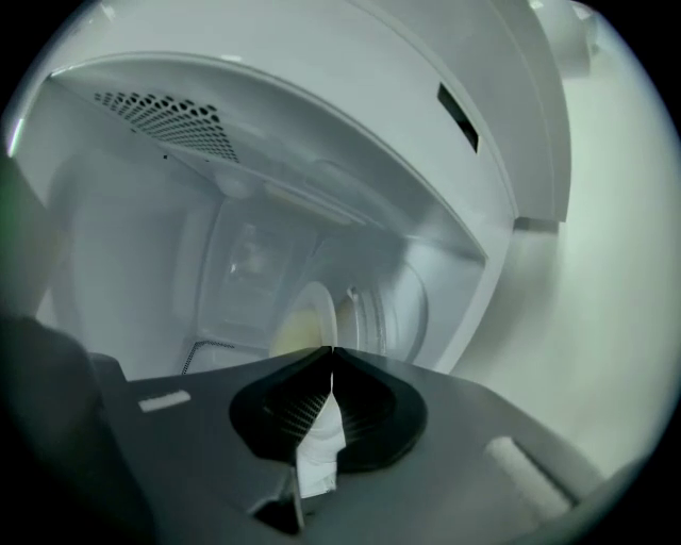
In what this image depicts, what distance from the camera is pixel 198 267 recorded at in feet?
0.721

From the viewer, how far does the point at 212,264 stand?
241mm

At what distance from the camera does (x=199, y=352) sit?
21.6 centimetres

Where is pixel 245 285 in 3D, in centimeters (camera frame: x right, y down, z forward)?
(-17.8, 2.9, 27.6)

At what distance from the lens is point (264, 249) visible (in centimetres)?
28.0

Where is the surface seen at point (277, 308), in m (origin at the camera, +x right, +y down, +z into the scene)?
(-0.127, 0.077, 0.309)

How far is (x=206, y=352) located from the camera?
0.228 metres

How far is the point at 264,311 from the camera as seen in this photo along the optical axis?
300 millimetres

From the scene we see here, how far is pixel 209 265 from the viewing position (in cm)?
23.8

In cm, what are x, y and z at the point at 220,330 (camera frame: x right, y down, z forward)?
(-23.6, 11.9, 26.5)

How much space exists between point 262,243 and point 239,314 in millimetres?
148

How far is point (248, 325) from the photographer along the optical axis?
29.1cm

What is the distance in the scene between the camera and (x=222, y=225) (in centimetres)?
24.3
